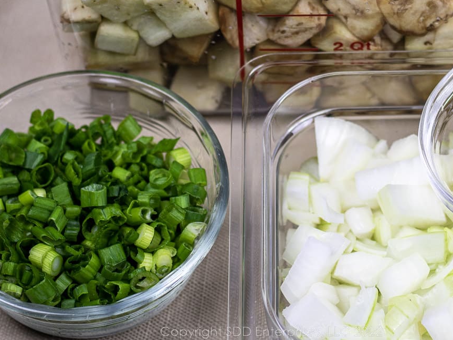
Could you estimate how far the chopped green onion near (82, 210) is from the camera, in cm? Roughly is fine. -> The chopped green onion near (82, 210) is at a depth of 50 cm.
Quick one: depth of the clear plastic container near (294, 147), in cm? Roughly is fine. -> From the viewpoint of this photo, the clear plastic container near (294, 147) is 53 cm away.
Tell me how far into the scene the point at (159, 150) sits, measured from the camera. (Unit: cm) Roughly is fine. -> The image puts the point at (159, 150) at a depth of 53 cm.
Compute the depth of the point at (287, 162) in camera coordinates. (Unit: cm) Roughly is fine. -> The distance from the camera to the point at (287, 162) is 53 cm.
How far off is the point at (49, 143) from whoever took this picture, in cm? Roughly is fine. -> The depth at the point at (49, 143) is 52 cm.
